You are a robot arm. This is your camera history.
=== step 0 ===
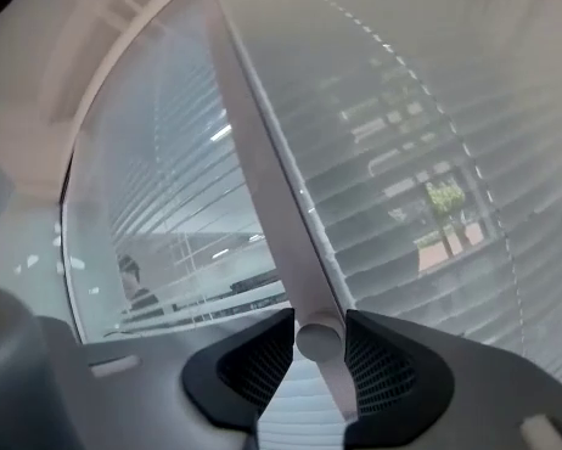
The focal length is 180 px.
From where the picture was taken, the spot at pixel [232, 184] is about 18.9 cm away.
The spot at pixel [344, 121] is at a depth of 14.1 cm.
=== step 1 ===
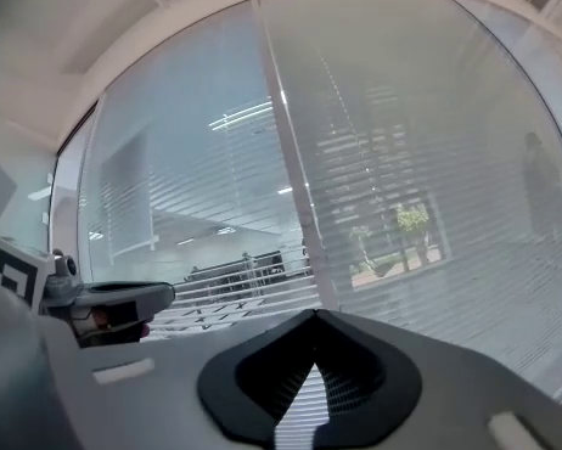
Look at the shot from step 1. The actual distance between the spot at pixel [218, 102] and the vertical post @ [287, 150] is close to 28.2 cm.
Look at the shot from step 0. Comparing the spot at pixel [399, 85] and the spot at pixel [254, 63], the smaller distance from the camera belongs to the spot at pixel [399, 85].
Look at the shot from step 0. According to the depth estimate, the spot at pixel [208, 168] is 20.2 cm from the camera.
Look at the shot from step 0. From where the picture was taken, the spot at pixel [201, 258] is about 20.7 cm away.
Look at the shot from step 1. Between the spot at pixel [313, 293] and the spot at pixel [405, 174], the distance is 31.0 cm.
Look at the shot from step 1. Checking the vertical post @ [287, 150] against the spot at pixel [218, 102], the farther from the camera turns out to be the spot at pixel [218, 102].
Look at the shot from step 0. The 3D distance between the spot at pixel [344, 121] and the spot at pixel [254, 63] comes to 12.9 cm.
